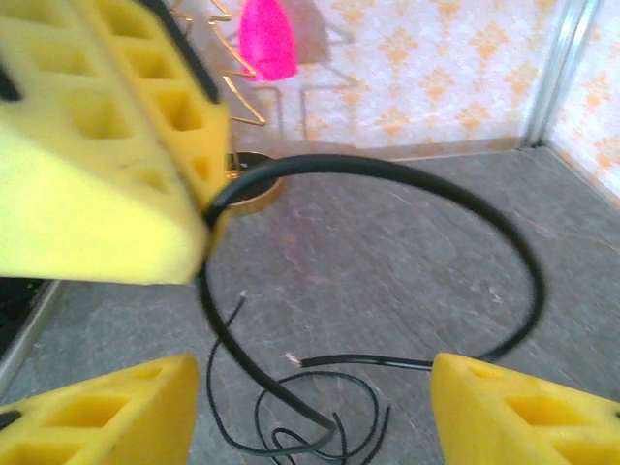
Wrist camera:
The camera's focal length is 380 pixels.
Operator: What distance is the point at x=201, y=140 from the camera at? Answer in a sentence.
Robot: I'd estimate 8.1 cm.
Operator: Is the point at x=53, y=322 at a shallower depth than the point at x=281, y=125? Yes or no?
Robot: yes
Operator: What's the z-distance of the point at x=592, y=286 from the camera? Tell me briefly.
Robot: About 40.2 cm from the camera.
